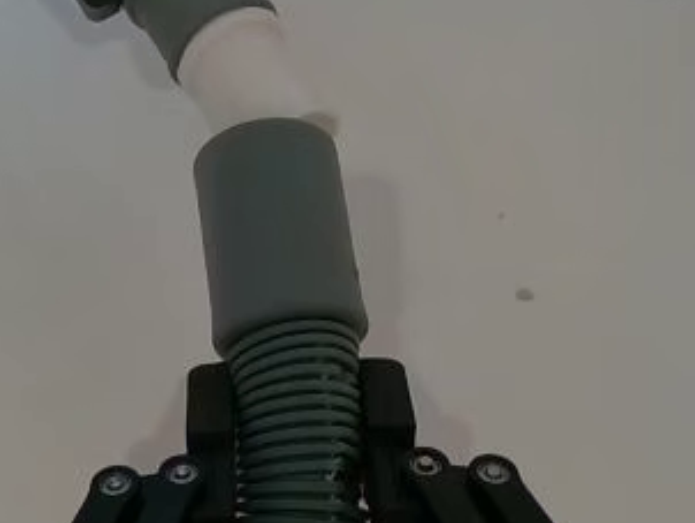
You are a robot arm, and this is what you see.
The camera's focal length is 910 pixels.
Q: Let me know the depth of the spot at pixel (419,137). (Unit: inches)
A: 11.8 inches
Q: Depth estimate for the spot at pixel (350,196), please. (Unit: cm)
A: 28.4 centimeters
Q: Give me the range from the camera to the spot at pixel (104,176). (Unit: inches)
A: 10.7 inches
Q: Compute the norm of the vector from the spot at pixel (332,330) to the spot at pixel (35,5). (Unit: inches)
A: 7.6 inches
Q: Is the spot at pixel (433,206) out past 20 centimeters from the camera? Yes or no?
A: yes
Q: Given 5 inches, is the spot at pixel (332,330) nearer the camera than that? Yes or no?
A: no
